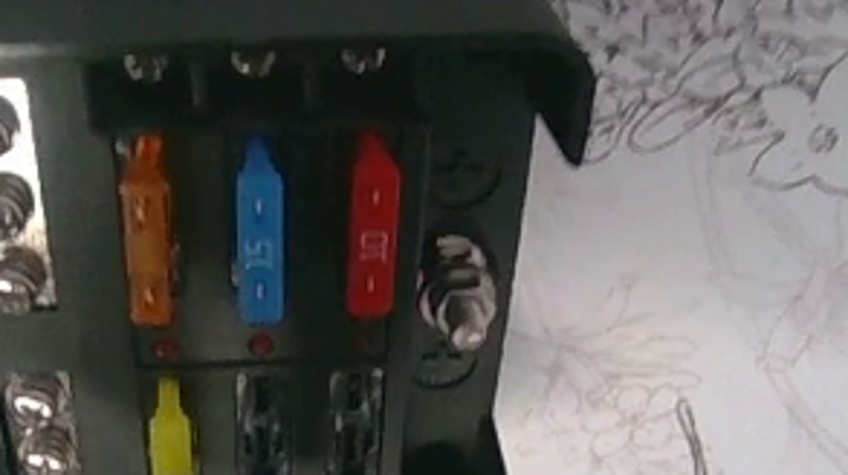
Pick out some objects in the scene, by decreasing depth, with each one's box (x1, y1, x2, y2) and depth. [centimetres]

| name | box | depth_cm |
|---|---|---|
| red fuse | [347, 130, 402, 319] | 12.5 |
| blue fuse | [234, 136, 284, 327] | 12.3 |

